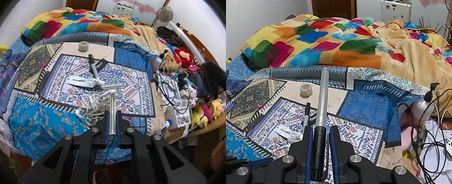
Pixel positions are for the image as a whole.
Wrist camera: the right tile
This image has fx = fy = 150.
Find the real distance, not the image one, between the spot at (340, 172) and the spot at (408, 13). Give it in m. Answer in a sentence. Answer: From the spot at (340, 172) to the spot at (408, 13) it is 1.76 m.
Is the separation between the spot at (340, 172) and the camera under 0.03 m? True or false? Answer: false
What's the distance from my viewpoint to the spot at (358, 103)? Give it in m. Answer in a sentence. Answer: The range from the camera to the spot at (358, 103) is 0.40 m.
